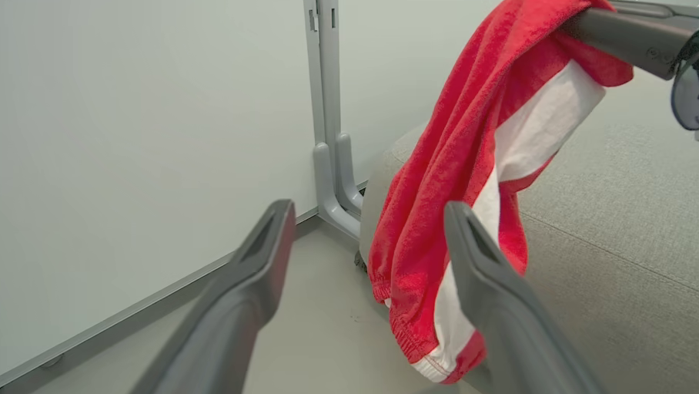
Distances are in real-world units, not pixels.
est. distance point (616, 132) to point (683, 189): 15.0 centimeters
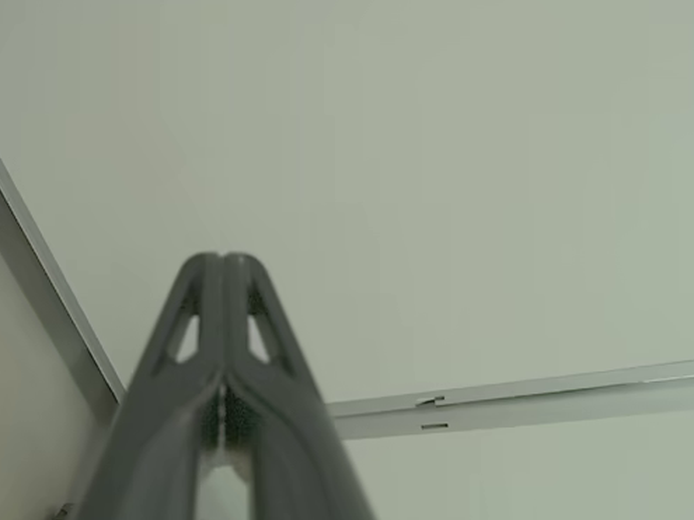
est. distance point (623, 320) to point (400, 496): 42.5 centimeters
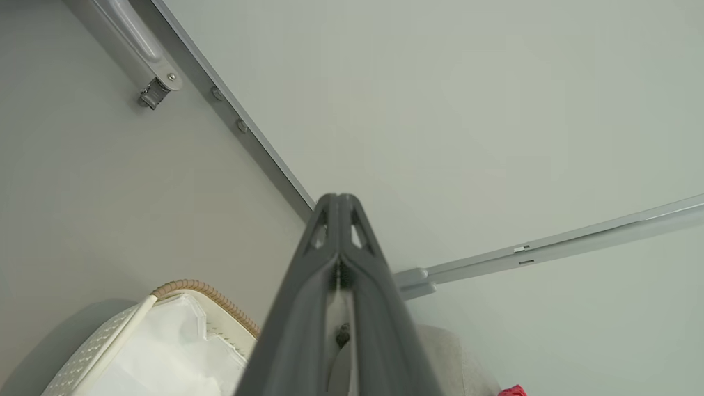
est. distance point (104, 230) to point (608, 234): 107.1 centimeters
